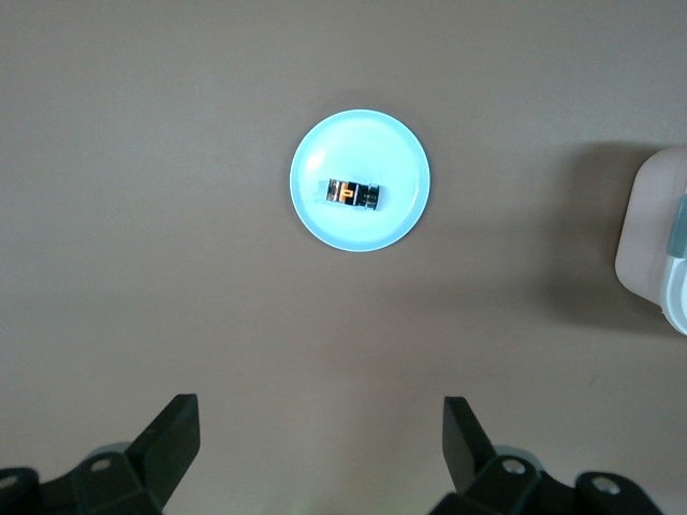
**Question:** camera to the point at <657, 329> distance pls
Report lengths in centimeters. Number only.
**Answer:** 59.3

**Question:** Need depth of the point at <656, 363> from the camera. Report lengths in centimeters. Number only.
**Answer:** 60.3

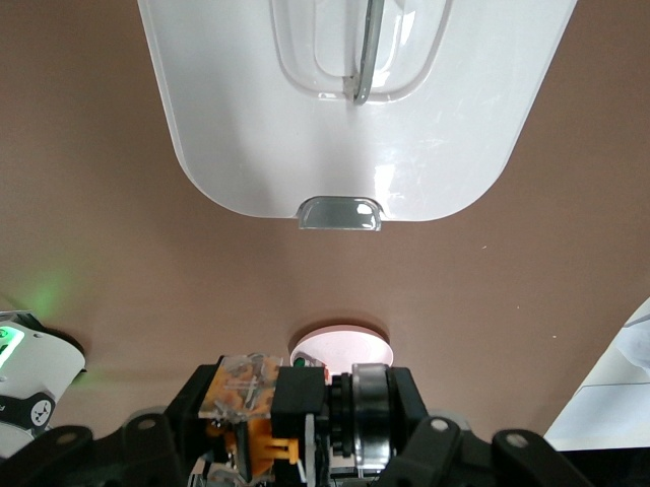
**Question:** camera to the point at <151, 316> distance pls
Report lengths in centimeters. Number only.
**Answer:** 62.8

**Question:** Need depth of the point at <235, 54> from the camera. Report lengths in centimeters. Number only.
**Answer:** 22.2

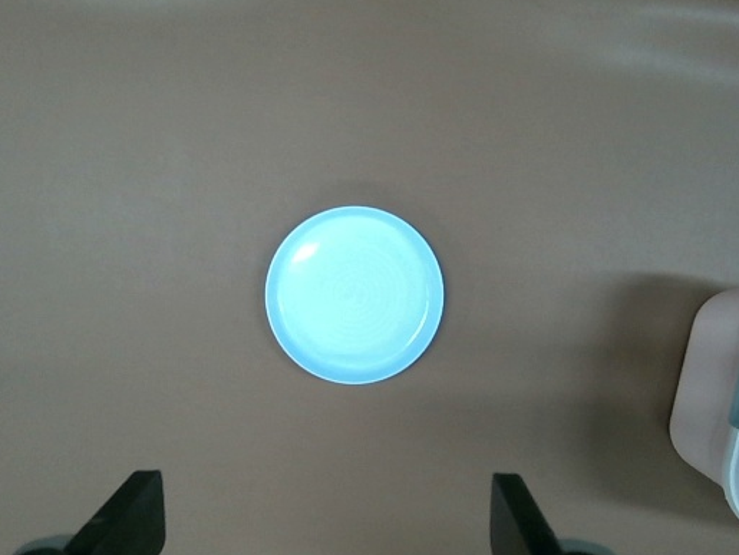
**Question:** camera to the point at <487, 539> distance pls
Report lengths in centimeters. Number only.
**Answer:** 60.3

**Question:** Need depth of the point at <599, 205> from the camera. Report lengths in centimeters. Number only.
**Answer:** 60.5

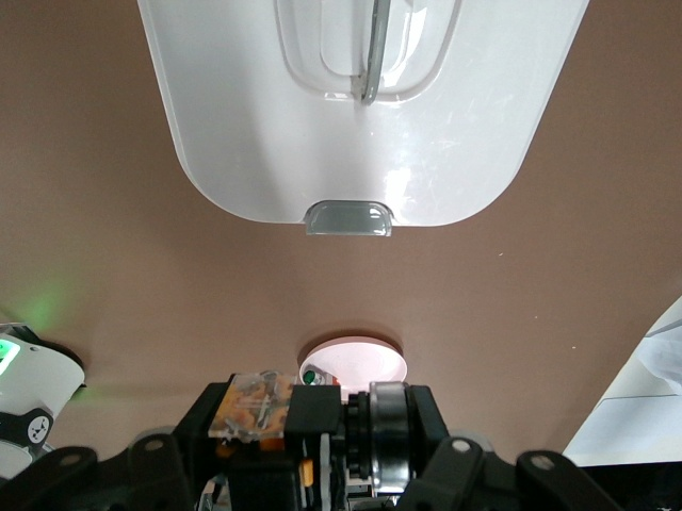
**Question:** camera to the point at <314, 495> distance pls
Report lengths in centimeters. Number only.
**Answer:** 12.2

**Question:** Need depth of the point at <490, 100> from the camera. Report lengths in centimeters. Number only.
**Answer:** 25.1

